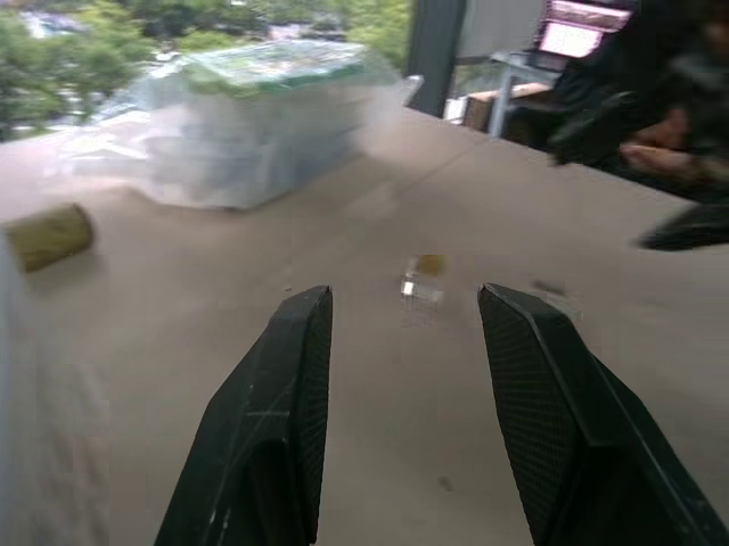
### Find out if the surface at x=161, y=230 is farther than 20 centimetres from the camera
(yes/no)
Yes.

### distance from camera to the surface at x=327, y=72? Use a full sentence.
Relative to the camera, the surface at x=327, y=72 sits at a depth of 43.5 centimetres.

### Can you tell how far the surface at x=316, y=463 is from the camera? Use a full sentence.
The depth of the surface at x=316, y=463 is 7.2 centimetres.

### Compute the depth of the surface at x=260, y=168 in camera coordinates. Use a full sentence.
The surface at x=260, y=168 appears at a camera distance of 39.9 centimetres.

